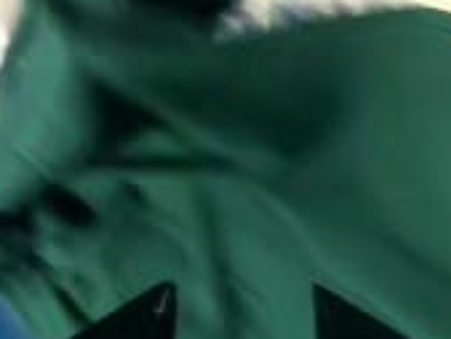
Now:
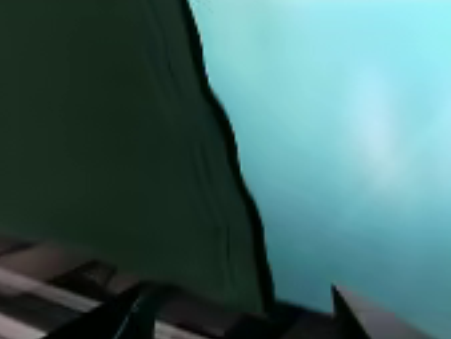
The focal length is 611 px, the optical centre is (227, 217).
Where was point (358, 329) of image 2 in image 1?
on the gripper
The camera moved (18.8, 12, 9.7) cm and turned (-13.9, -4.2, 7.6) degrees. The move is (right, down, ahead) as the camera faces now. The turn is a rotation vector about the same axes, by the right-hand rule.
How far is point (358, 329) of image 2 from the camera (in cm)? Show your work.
In image 1: it moves with the camera, so can't triangulate
Depth ≈ 17.2 cm
